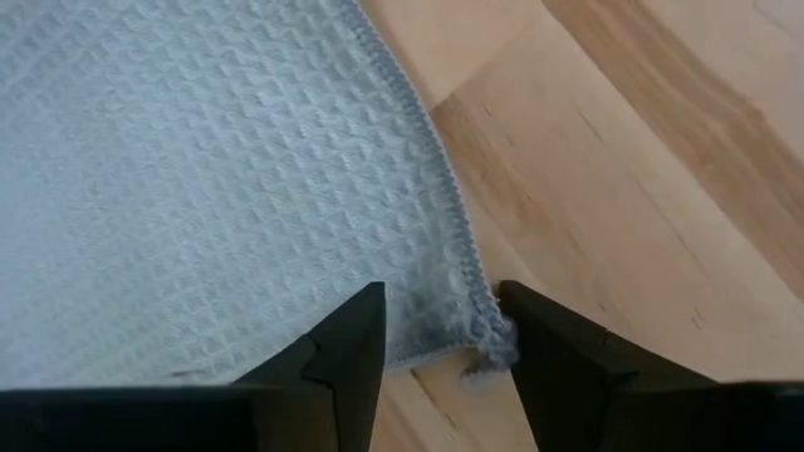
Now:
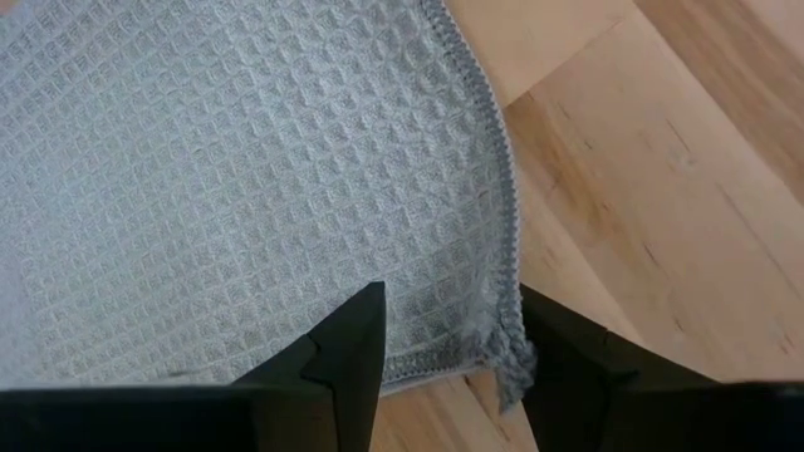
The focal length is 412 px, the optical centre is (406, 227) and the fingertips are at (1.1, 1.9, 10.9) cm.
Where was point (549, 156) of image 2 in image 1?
[476, 153]
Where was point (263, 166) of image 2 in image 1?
[210, 177]
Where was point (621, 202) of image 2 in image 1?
[545, 195]
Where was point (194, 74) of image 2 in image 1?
[139, 91]
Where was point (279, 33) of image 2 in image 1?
[217, 48]
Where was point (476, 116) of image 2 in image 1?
[406, 120]
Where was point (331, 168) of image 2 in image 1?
[273, 176]
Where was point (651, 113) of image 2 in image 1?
[566, 108]
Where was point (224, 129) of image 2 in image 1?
[171, 144]
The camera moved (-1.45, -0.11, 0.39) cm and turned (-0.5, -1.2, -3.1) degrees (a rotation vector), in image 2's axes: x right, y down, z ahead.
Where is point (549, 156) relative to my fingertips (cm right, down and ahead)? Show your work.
In image 1: (476, 153)
Lens distortion: small
With the camera's turn undone = (476, 153) rotated by (0.5, 1.2, 3.1) degrees = (489, 153)
Disparity in x = 489 - 549 = -60 px
Pixels from centre = 489 - 406 = 83 px
Depth = (focal length * move right - pixels from centre * move ahead) / disparity = (412 * (-1.45) - 83 * 0.39) / (-60) = (-597.4 - 32.37) / (-60) = -629.77 / (-60) = 10.5 cm
Right of the camera = (x - centre x) * depth / focal length = (549 - 406) * 10.5 / 412 = 3.6 cm
Down from the camera = (y - centre y) * depth / focal length = (156 - 227) * 10.5 / 412 = -1.8 cm
From the fingertips = (right, down, depth) - fingertips = (3.6, -1.8, 10.5) - (1.1, 1.9, 10.9) = (2.5, -3.7, -0.4) cm
Would the fingertips close on that exact spot? no
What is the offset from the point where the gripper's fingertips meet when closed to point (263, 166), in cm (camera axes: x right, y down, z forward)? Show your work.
In image 1: (210, 177)
Lens distortion: small
With the camera's turn undone = (210, 177) rotated by (0.5, 1.2, 3.1) degrees = (223, 164)
Disparity in x = 223 - 263 = -40 px
Pixels from centre = 223 - 406 = -183 px
Depth = (focal length * move right - pixels from centre * move ahead) / disparity = (412 * (-1.45) - (-183) * 0.39) / (-40) = (-597.4 - (-71.37)) / (-40) = -526.03 / (-40) = 13.2 cm
Right of the camera = (x - centre x) * depth / focal length = (263 - 406) * 13.2 / 412 = -4.6 cm
Down from the camera = (y - centre y) * depth / focal length = (166 - 227) * 13.2 / 412 = -2.0 cm
From the fingertips = (right, down, depth) - fingertips = (-4.6, -2.0, 13.2) - (1.1, 1.9, 10.9) = (-5.7, -3.9, 2.3) cm
Would the fingertips close on that exact spot? no
